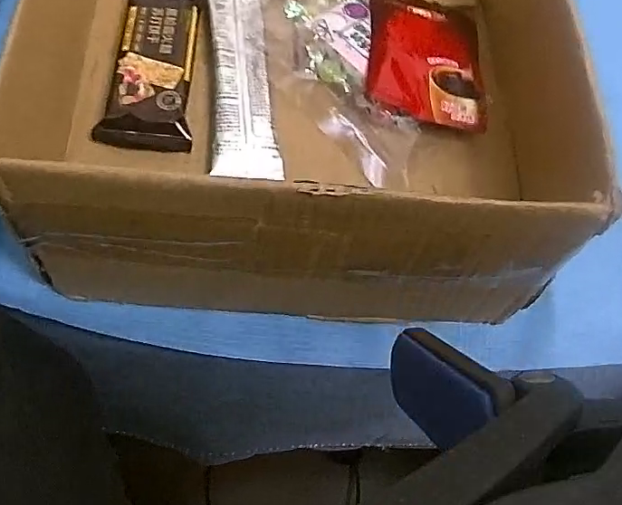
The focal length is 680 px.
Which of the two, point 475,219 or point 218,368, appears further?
point 218,368

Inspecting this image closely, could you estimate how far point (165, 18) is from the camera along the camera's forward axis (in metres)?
0.389

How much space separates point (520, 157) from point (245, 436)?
289 mm

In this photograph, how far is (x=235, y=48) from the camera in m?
0.393

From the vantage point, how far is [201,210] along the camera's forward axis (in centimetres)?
27.3

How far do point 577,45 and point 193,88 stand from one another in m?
0.221

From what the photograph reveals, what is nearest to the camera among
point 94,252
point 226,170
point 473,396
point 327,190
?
point 473,396

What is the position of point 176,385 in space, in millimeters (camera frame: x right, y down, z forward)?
(-81, 83, 408)

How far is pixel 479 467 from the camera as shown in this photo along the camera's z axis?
8.0 cm

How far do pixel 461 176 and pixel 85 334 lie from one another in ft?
0.763

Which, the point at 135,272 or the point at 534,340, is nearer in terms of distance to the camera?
the point at 135,272

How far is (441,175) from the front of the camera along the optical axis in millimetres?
384

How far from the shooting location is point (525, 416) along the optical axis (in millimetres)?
94

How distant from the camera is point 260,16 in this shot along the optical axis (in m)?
0.410

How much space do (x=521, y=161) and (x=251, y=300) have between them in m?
0.176

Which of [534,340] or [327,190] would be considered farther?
[534,340]

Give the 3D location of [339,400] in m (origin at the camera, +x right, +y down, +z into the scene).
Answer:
(0.020, 0.094, 0.423)

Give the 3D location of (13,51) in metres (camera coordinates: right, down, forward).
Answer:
(-0.134, -0.091, 0.275)

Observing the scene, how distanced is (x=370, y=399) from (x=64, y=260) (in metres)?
0.210

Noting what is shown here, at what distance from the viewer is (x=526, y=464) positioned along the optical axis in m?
0.083

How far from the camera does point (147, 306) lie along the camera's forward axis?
14.48 inches

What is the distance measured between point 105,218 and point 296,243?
3.32 inches

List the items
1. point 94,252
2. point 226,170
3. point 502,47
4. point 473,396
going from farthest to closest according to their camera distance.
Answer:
point 502,47 > point 226,170 > point 94,252 > point 473,396
